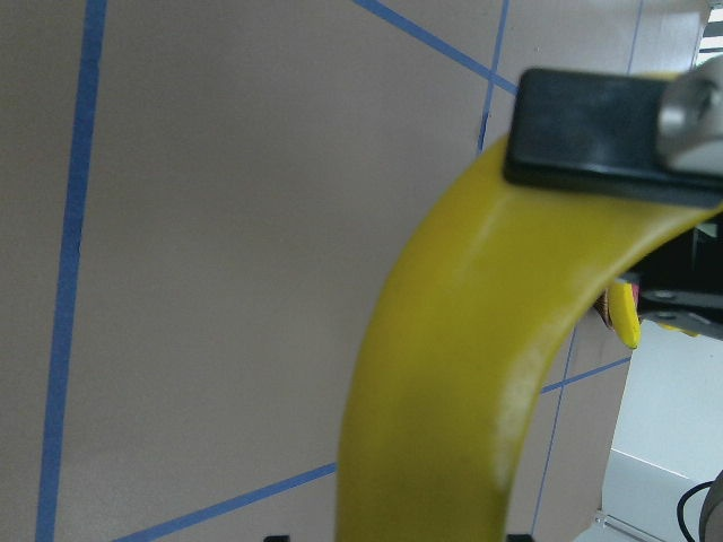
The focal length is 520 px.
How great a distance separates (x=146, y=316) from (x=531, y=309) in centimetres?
27.2

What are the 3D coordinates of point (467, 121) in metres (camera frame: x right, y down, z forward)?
(0.107, -0.154, 0.531)

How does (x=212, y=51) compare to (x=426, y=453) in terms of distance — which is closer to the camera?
(x=426, y=453)

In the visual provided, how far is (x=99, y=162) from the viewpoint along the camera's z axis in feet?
0.94

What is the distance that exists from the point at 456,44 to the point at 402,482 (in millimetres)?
468

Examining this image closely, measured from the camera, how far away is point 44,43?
0.26 m

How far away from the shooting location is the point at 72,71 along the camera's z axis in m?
0.27

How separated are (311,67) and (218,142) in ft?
0.31

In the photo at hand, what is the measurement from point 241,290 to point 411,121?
22.0cm

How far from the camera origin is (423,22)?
453 millimetres

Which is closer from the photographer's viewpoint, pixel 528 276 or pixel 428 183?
pixel 528 276

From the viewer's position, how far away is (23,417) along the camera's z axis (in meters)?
0.28

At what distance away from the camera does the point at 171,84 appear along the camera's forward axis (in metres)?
0.30

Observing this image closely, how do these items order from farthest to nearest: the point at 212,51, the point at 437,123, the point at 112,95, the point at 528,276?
the point at 437,123 → the point at 212,51 → the point at 112,95 → the point at 528,276

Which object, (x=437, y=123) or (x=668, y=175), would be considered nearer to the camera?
(x=668, y=175)

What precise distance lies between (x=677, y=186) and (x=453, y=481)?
2.86 inches

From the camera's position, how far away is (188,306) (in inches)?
13.49

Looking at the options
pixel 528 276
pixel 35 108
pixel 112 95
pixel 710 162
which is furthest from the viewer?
pixel 112 95

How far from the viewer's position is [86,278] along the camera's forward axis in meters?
0.29

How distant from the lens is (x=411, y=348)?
0.370 feet

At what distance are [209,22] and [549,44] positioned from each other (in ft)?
1.50

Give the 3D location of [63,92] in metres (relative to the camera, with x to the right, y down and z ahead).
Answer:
(-0.152, -0.093, 0.267)

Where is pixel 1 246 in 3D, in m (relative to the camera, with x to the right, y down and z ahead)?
(-0.179, -0.013, 0.260)
